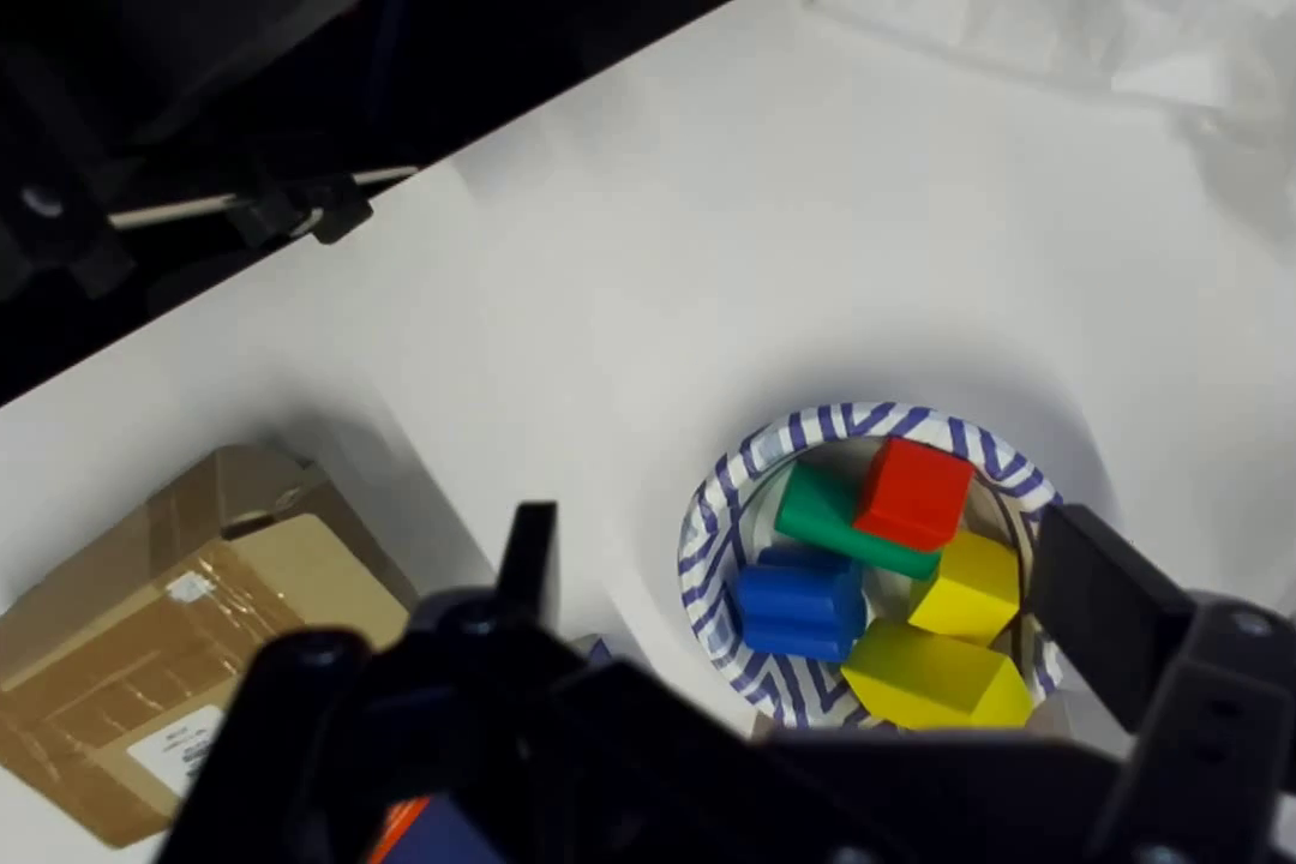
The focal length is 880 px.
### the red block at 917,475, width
3.5 cm wide.

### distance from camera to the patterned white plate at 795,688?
Somewhere near 37.0 cm.

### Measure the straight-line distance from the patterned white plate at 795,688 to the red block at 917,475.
Somewhere around 11.2 cm.

